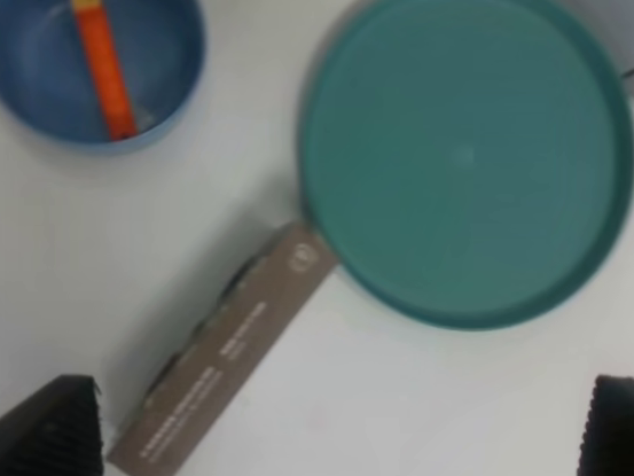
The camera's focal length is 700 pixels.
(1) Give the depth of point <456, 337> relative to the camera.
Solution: 445 millimetres
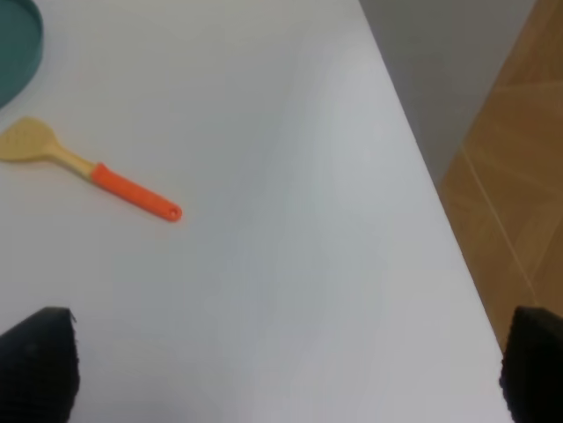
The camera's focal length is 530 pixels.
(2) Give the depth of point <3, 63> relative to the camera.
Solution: 516 millimetres
